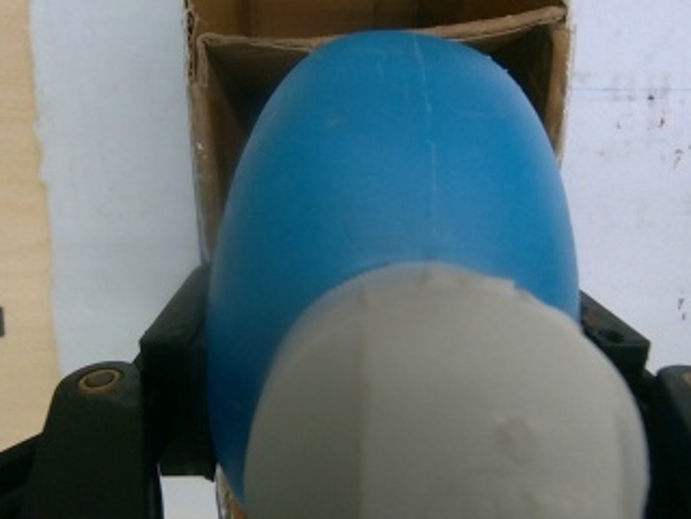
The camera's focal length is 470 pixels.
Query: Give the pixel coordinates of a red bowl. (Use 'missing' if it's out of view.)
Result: missing
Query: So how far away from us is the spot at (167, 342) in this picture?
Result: I'd estimate 8.6cm.
